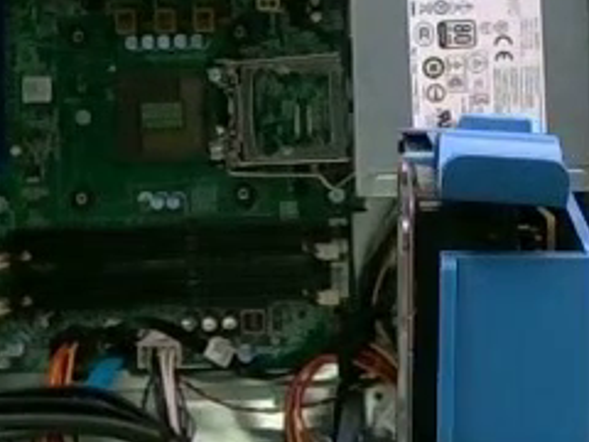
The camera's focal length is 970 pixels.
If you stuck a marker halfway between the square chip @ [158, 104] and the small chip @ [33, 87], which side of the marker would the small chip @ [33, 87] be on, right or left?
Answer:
left
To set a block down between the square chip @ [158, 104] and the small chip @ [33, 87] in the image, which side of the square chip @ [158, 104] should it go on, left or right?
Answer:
left
